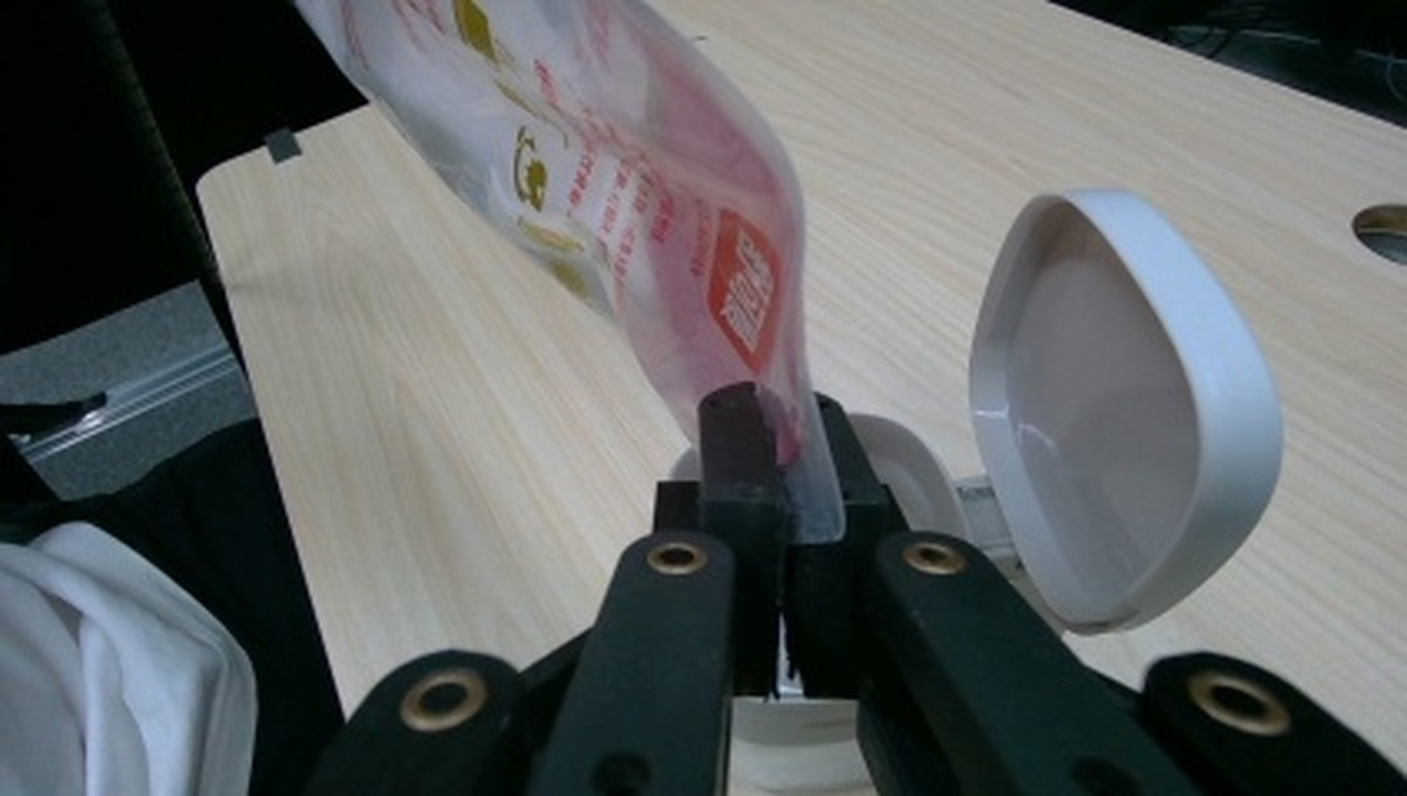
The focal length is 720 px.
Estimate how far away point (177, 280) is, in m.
1.297
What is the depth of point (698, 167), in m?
0.107
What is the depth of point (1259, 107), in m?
0.423
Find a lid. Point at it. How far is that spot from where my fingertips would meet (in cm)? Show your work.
Where the fingertips would meet: pixel (759, 440), depth: about 11.2 cm
Lid: pixel (1126, 406), depth: about 12.5 cm
Forward = object depth - fingertip depth = 12.5 - 11.2 = 1.3 cm
Right of the fingertips: about 6.5 cm
Down from the fingertips: about -0.5 cm
Distance = sqrt(forward^2 + right^2 + down^2) = sqrt(1.3^2 + 6.5^2 + (-0.5)^2) = 6.6 cm
